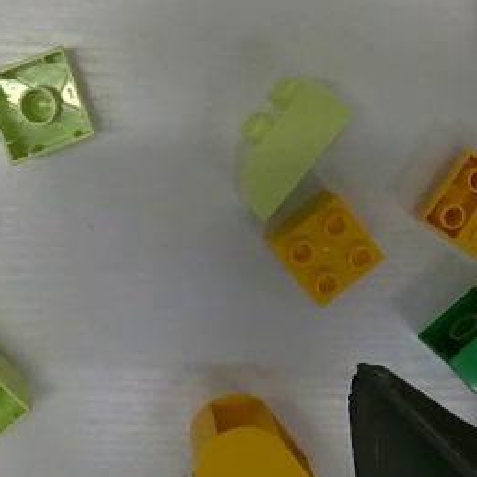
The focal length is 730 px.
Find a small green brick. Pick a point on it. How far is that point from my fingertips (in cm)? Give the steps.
Where the fingertips would meet: at (152, 378), depth ~ 14.9 cm
Small green brick: at (37, 105), depth ~ 25.7 cm
Forward = object depth - fingertip depth = 25.7 - 14.9 = 10.8 cm
Right of the fingertips ~ -4.5 cm
Down from the fingertips ~ -8.5 cm
Total distance = sqrt(forward**2 + right**2 + down**2) = sqrt(10.8**2 + (-4.5)**2 + (-8.5)**2) = 14.5 cm
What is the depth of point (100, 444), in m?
0.308
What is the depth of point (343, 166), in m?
0.281
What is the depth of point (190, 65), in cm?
26.7
